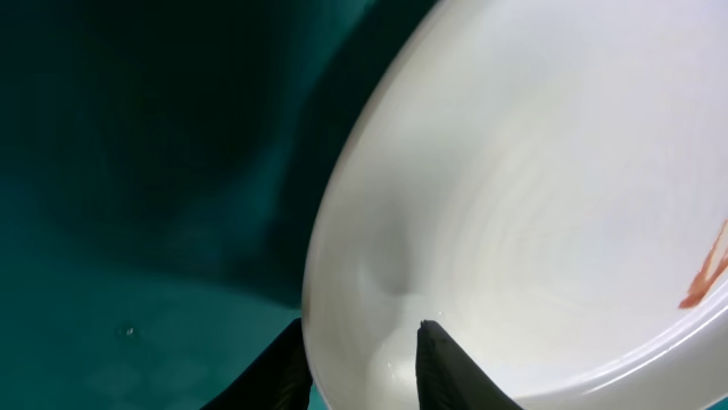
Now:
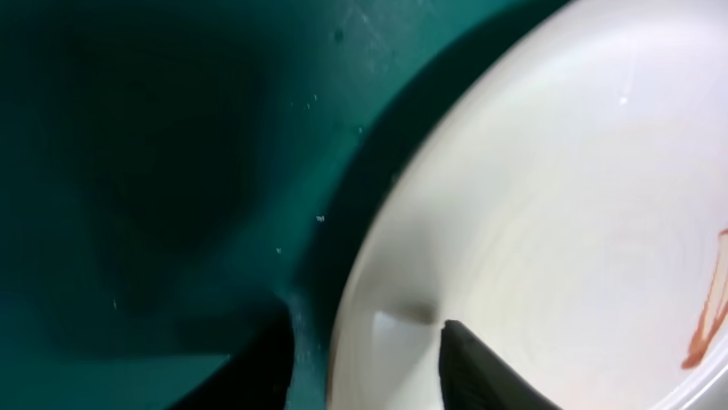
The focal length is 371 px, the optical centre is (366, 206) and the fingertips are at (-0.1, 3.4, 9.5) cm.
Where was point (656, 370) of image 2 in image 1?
[654, 310]
